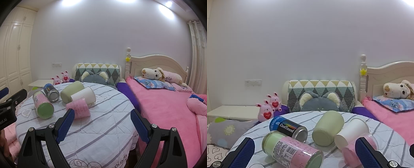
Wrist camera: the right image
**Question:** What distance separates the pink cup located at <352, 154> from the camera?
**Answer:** about 0.209 meters

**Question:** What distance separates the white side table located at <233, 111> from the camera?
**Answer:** about 1.238 meters

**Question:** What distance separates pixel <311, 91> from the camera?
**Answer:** about 1.159 meters

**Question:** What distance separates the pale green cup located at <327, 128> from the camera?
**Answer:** about 0.308 meters

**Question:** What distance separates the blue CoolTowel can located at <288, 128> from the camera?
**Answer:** about 0.304 meters

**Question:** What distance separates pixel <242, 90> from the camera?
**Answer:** about 1.436 meters

